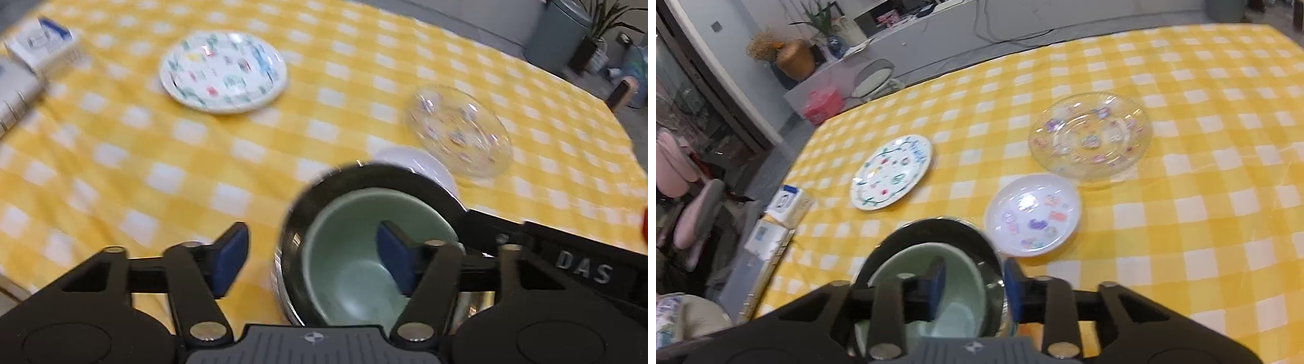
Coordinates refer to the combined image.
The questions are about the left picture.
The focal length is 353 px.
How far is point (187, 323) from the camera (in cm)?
6.1
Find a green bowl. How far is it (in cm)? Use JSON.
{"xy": [349, 254], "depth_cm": 21.1}
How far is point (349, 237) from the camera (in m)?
0.210
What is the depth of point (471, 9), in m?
1.603
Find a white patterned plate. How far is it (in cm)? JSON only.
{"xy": [222, 72], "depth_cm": 39.9}
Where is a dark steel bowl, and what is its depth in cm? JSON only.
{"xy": [298, 231], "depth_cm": 18.9}
